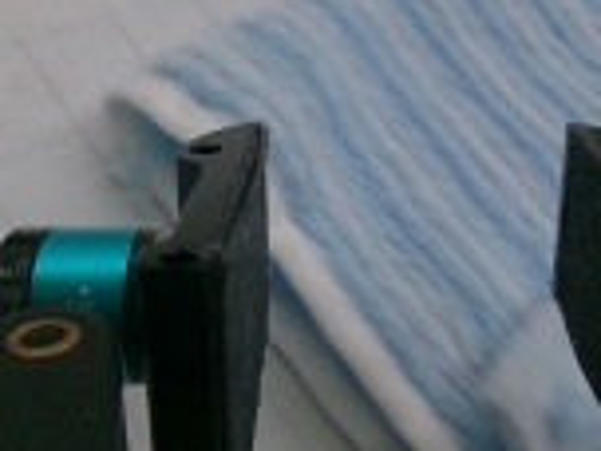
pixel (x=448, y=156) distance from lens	7 inches
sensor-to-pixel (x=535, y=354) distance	6 inches
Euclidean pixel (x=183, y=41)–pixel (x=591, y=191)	4 inches
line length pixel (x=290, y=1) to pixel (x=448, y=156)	2 inches
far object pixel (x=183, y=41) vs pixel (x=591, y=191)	Pixel (x=183, y=41)
